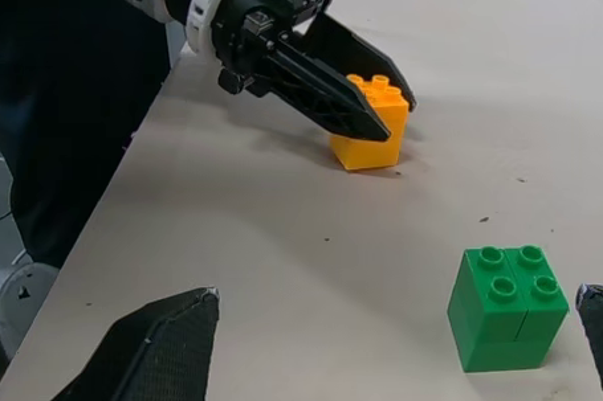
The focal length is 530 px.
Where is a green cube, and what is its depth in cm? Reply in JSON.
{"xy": [508, 306], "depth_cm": 15.3}
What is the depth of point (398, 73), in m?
0.254
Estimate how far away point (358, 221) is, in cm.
22.1
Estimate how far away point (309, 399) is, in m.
0.159
